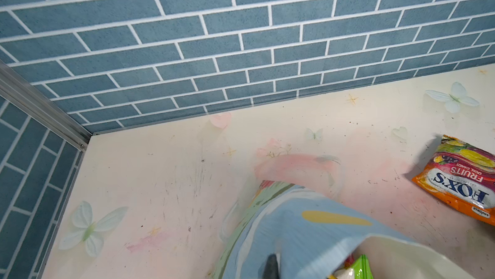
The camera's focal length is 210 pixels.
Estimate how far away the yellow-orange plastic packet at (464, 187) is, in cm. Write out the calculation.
Real size ≈ 12.3 cm
Edge pixels: (455, 209), (482, 149)
Apparent size = √((482 − 455)² + (209 − 149)²) = 66 px
Depth = focal length × real size ÷ apparent size = 210 × 12.3 ÷ 66 = 39.1 cm
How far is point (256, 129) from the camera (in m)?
0.499
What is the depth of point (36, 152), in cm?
43.4
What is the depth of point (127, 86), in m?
0.462
